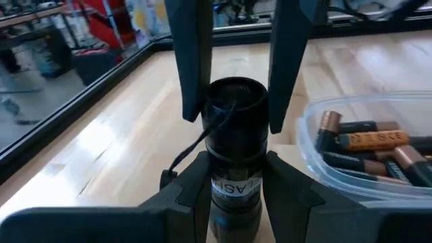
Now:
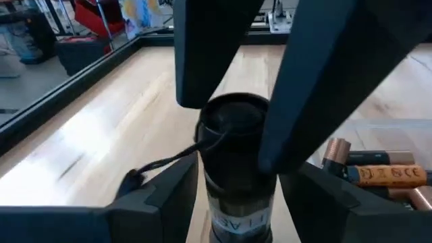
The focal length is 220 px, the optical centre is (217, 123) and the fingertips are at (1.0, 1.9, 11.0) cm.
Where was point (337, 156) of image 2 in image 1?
[330, 125]
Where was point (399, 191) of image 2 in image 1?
[384, 153]
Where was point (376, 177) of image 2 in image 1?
[364, 141]
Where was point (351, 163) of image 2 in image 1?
[343, 132]
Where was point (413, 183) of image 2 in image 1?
[396, 144]
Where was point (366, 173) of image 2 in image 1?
[355, 138]
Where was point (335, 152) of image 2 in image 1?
[328, 123]
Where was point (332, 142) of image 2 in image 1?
[325, 114]
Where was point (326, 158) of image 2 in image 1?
[321, 128]
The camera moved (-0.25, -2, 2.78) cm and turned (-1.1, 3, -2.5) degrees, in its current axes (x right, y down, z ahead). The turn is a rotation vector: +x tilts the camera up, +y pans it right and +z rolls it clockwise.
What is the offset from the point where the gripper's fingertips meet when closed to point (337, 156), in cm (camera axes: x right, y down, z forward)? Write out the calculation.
In image 1: (330, 125)
Lens distortion: small
Corrected for the turn = (330, 125) rotated by (1.1, -3, 2.5) degrees = (316, 125)
Shift in y = 125 − 156 = -31 px
Pixels from centre = 125 − 123 = 2 px
Depth = (focal length × move down − pixels from centre × move ahead) / shift = (220 × (-2) − 2 × 2.78) / (-31) = (-440 − 5.56) / (-31) = -445.56 / (-31) = 14.4 cm
Right of the camera ≈ 8.0 cm
Down from the camera ≈ 2.2 cm
From the fingertips = (right, down, depth) − fingertips = (8.0, 2.2, 14.4) − (1.0, 1.9, 11.0) = (7.0, 0.3, 3.4) cm
Would closing now pinch that exact spot? no
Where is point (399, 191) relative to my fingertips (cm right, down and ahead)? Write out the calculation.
In image 1: (384, 153)
Lens distortion: small
Corrected for the turn = (384, 153) rotated by (1.1, -3, 2.5) degrees = (365, 154)
Shift in y = 154 − 191 = -37 px
Pixels from centre = 154 − 123 = 31 px
Depth = (focal length × move down − pixels from centre × move ahead) / shift = (220 × (-2) − 31 × 2.78) / (-37) = (-440 − 86.18) / (-37) = -526.18 / (-37) = 14.2 cm
Right of the camera ≈ 11.9 cm
Down from the camera ≈ 4.5 cm
From the fingertips = (right, down, depth) − fingertips = (11.9, 4.5, 14.2) − (1.0, 1.9, 11.0) = (10.9, 2.6, 3.2) cm
Would closing now pinch that exact spot? no
